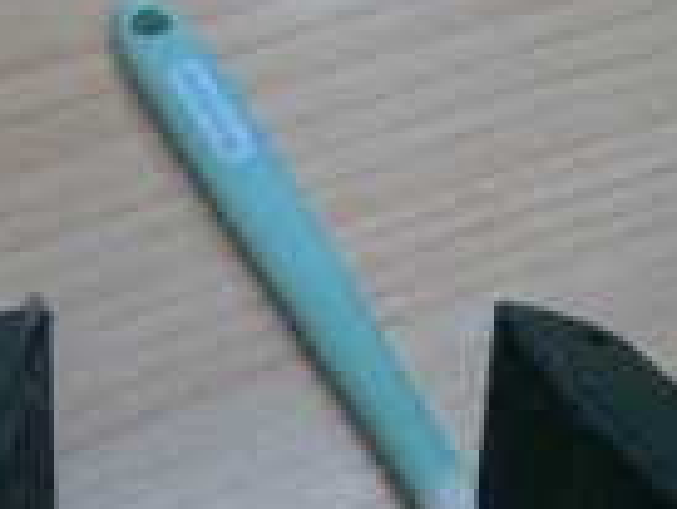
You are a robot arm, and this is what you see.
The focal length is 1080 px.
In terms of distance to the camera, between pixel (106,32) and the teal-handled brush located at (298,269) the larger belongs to pixel (106,32).
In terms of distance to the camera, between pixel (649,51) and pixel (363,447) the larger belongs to pixel (649,51).
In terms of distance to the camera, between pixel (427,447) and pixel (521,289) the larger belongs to pixel (521,289).
